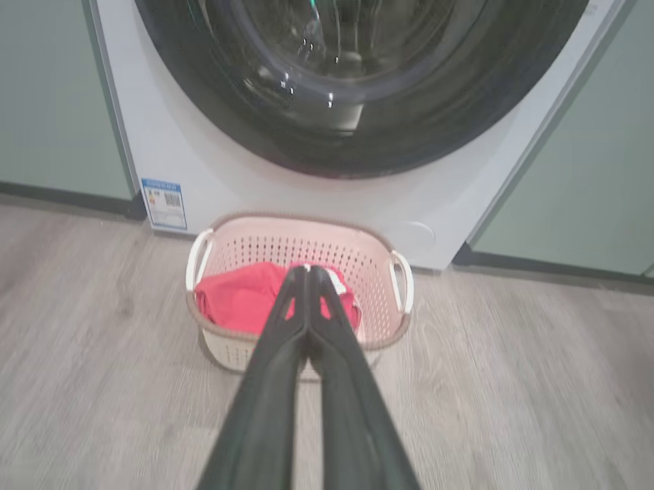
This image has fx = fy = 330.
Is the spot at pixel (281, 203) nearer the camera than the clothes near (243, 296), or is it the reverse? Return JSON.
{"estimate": "clothes near (243, 296)"}
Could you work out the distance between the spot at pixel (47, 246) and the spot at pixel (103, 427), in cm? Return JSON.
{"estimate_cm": 40.0}
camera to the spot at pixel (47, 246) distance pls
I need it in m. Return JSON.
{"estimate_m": 0.622}
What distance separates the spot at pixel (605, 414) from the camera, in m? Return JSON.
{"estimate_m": 0.564}
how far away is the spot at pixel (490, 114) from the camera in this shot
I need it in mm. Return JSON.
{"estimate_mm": 437}
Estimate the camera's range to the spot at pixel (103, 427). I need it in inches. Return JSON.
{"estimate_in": 16.6}
